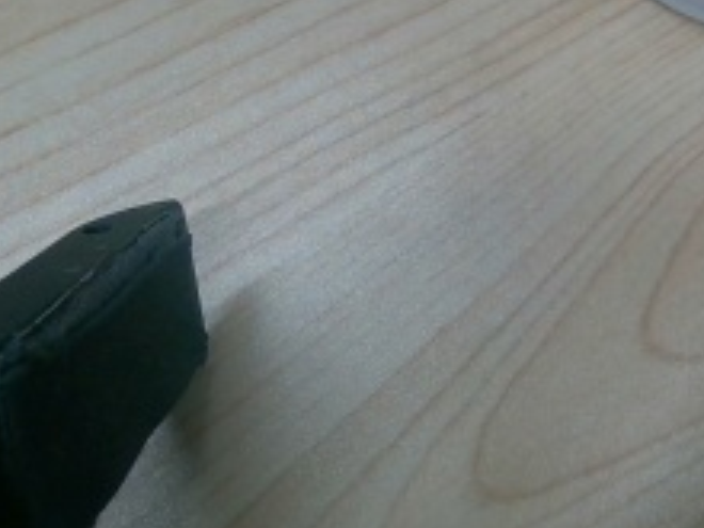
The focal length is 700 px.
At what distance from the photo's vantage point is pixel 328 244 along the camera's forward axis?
0.354ft

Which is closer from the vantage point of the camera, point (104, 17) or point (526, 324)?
point (526, 324)

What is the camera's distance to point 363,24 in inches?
4.76

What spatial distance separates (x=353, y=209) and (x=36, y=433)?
0.185ft

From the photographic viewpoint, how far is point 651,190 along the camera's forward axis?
10.2 centimetres

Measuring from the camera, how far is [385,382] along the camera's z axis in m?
0.099

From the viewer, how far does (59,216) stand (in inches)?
4.62

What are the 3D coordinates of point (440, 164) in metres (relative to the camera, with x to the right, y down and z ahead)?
(0.014, -0.016, 0.109)

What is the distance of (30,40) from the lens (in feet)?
0.428

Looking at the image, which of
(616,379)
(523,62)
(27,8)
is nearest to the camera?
(616,379)

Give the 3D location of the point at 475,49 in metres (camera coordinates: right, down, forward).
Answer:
(0.021, -0.036, 0.116)

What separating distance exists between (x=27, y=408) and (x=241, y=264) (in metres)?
0.048

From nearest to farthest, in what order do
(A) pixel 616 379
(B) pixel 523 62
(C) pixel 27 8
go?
(A) pixel 616 379 < (B) pixel 523 62 < (C) pixel 27 8

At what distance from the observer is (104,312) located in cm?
7.4

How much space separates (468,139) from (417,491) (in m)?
0.054

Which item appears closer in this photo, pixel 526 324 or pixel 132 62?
pixel 526 324

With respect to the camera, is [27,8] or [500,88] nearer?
[500,88]

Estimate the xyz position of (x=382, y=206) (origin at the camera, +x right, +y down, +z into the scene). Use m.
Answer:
(0.005, -0.009, 0.108)

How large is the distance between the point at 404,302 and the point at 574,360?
0.085 ft

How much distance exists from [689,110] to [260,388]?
0.080 m

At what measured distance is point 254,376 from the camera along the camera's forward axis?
103mm

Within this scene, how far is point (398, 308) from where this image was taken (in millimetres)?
102

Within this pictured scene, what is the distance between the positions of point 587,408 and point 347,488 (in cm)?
3.4
